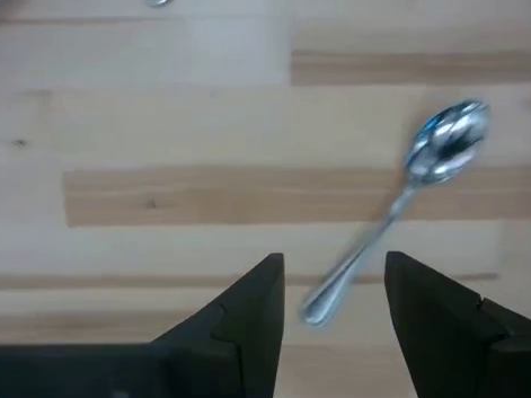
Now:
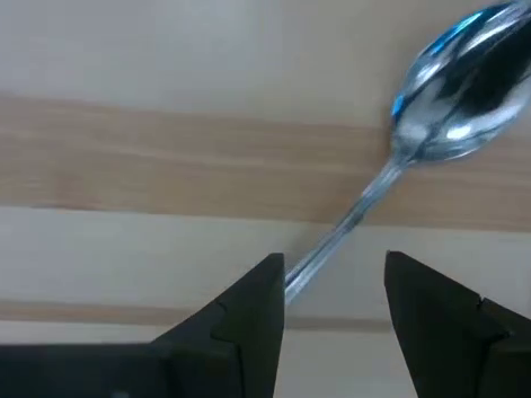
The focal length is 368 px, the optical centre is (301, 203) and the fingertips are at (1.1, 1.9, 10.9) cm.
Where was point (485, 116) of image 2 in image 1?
[454, 161]
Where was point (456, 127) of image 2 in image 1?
[440, 167]
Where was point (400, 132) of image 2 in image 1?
[411, 170]
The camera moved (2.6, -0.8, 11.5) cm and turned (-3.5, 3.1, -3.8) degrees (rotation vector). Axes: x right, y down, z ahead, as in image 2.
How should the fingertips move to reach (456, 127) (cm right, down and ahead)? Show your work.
Same point in image 1: (440, 167)
Lens distortion: small
Corrected for the turn = (440, 167) rotated by (3.5, -3.1, 3.8) degrees = (421, 154)
Shift in x = 421 - 456 = -35 px
Pixels from centre = 421 - 301 = 120 px
Depth = (focal length * move right - pixels from centre * move ahead) / shift = (368 * 2.6 - 120 * 11.5) / (-35) = (956.8 - 1380) / (-35) = -423.2 / (-35) = 12.1 cm
Right of the camera = (x - centre x) * depth / focal length = (456 - 301) * 12.1 / 368 = 5.1 cm
Down from the camera = (y - centre y) * depth / focal length = (127 - 203) * 12.1 / 368 = -2.5 cm
From the fingertips = (right, down, depth) - fingertips = (5.1, -2.5, 12.1) - (1.1, 1.9, 10.9) = (4.0, -4.4, 1.2) cm
Between the fingers? no
